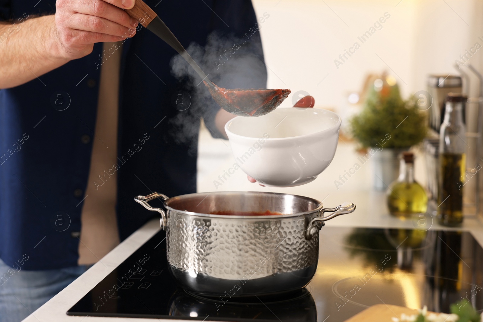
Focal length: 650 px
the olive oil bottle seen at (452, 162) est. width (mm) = 50
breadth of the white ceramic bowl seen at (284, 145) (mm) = 160
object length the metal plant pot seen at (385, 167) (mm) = 107
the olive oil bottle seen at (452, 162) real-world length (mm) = 253
